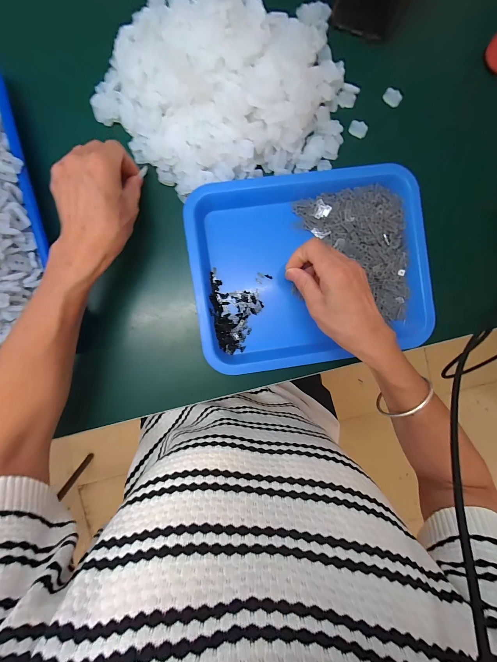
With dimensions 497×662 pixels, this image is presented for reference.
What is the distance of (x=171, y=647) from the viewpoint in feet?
0.449

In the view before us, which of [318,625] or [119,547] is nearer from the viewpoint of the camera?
[318,625]

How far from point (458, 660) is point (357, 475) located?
4.41 inches

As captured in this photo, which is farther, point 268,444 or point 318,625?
point 268,444

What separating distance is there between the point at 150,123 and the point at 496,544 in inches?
20.89

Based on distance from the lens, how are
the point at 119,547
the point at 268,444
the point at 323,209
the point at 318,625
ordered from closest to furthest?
the point at 318,625
the point at 119,547
the point at 268,444
the point at 323,209

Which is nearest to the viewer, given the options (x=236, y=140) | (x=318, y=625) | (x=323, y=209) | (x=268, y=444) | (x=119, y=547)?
(x=318, y=625)

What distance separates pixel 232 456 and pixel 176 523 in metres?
0.067

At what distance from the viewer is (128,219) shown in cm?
27.0

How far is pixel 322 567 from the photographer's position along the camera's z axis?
177 millimetres

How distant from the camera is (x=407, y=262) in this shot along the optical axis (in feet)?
1.078

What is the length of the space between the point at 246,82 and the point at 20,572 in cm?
45.1

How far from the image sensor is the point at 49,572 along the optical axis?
17.3 centimetres

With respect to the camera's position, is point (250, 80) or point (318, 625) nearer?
point (318, 625)

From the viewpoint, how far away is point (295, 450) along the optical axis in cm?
25.4

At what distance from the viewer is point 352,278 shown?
0.817 ft

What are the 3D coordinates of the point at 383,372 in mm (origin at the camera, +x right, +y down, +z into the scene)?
(135, 42, 263)

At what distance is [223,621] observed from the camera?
0.478ft

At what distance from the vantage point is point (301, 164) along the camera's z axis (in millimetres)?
329

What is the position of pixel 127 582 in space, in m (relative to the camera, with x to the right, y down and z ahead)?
(-0.075, 0.156, 0.163)

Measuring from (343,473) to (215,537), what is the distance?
0.415ft

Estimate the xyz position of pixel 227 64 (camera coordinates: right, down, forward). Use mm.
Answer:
(-21, -263, 260)

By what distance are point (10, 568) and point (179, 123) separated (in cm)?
40.5
